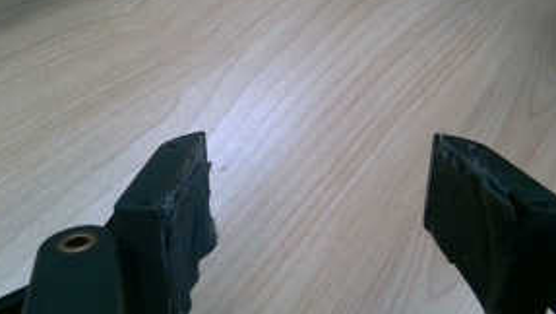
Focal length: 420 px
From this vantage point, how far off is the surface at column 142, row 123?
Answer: 16.7 cm.
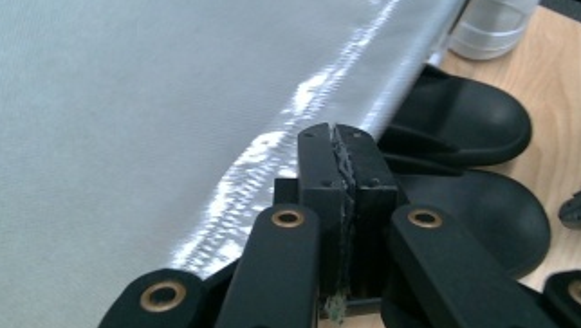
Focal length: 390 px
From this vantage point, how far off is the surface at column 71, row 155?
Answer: 14.4 cm.
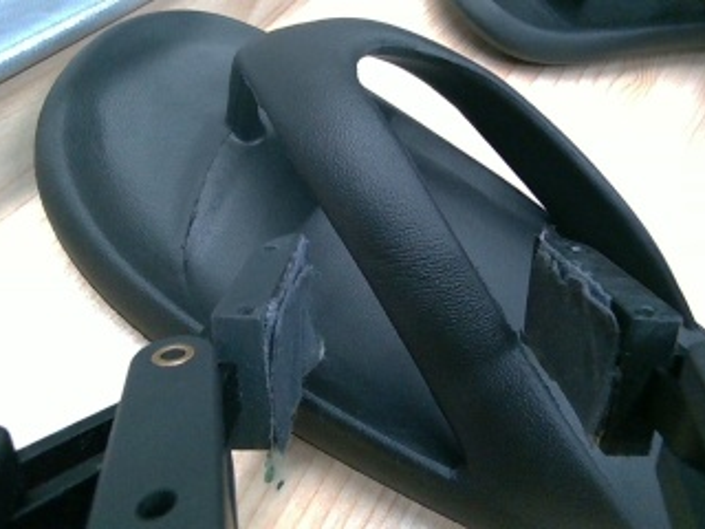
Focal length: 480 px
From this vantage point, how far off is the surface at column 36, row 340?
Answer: 13.5 cm.
